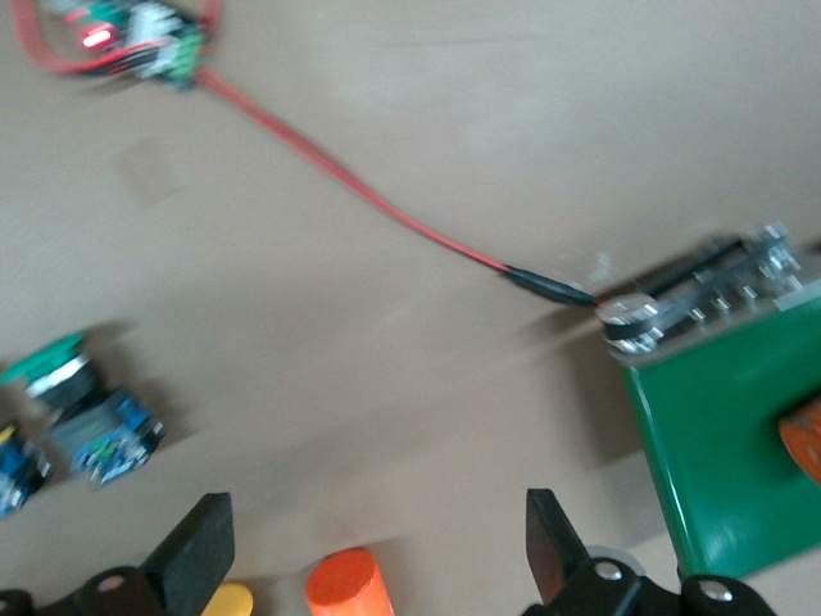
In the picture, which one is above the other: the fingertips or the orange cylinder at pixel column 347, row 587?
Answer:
In the picture, the fingertips are above the orange cylinder at pixel column 347, row 587.
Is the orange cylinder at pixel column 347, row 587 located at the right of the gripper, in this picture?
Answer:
nope
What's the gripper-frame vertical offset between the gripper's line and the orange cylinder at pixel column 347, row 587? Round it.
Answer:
Go 11 cm down.
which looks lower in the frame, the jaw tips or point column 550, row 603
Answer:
Point column 550, row 603 is lower in the frame.
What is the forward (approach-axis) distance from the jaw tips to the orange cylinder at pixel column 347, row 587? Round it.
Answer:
12 cm in the pointing direction.
